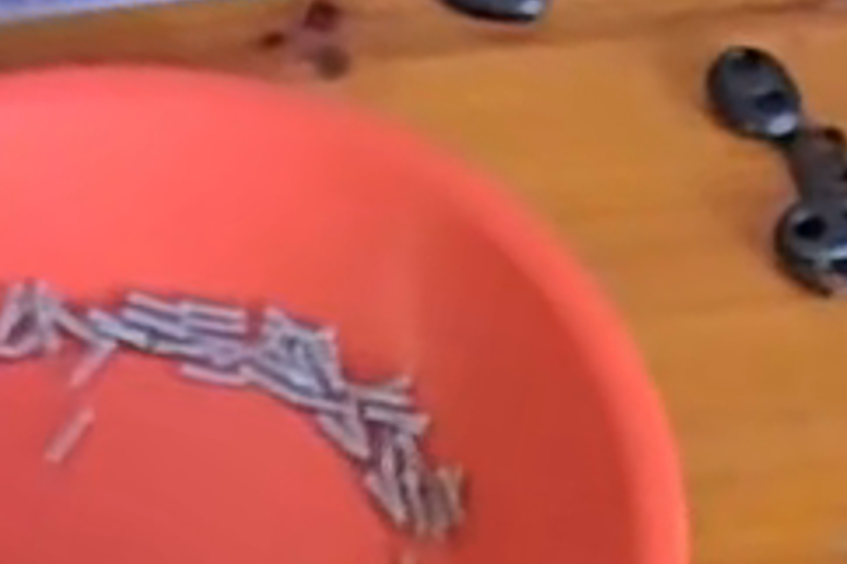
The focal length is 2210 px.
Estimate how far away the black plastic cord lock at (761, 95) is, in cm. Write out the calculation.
Edge pixels: (705, 96), (801, 96)
Real span ~ 1.9 cm
Apparent span = 801 - 705 = 96 px
Distance = focal length * real span / apparent span = 2210 * 1.9 / 96 = 43.7 cm
